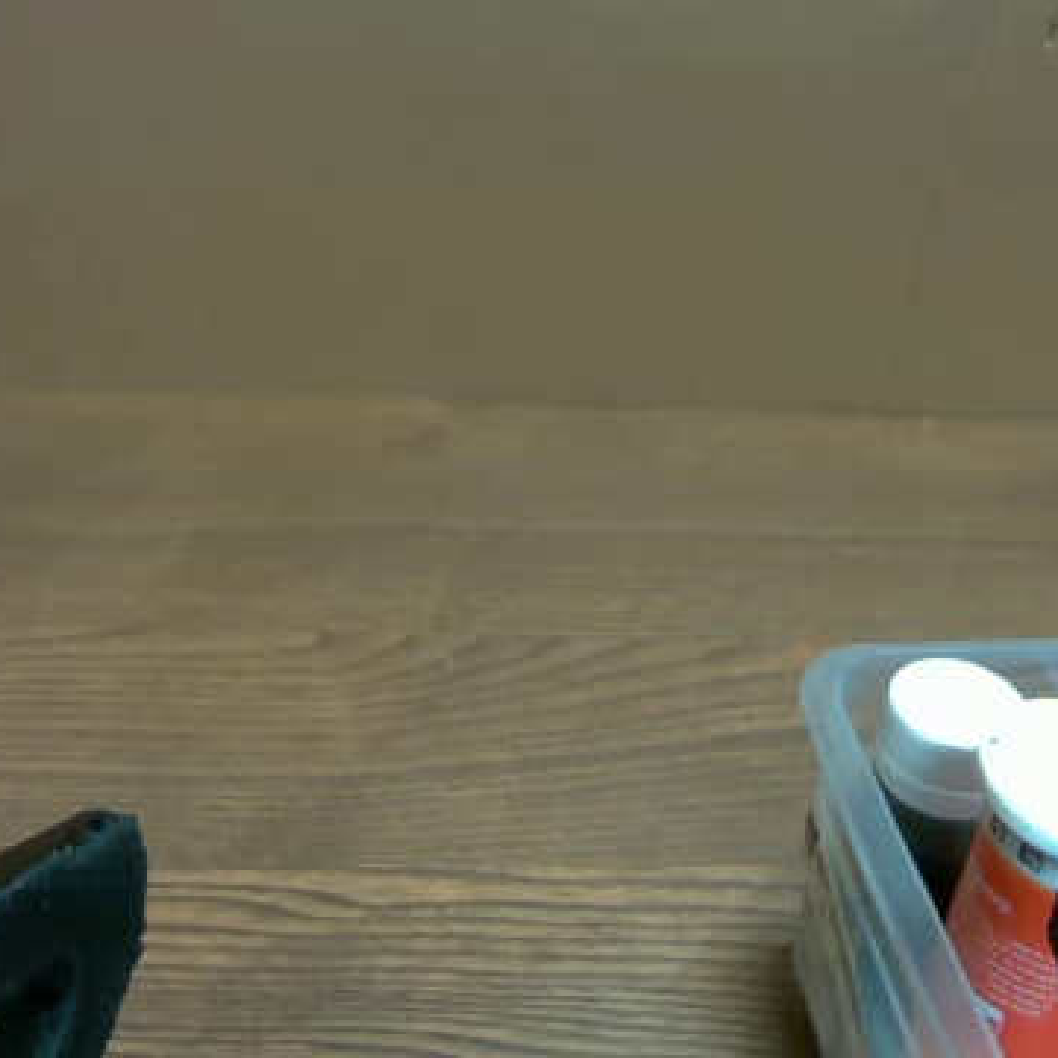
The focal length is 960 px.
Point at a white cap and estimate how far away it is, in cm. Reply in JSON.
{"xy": [950, 695], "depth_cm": 20.5}
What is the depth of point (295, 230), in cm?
56.5
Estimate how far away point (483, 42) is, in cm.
51.4
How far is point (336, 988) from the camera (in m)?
0.261
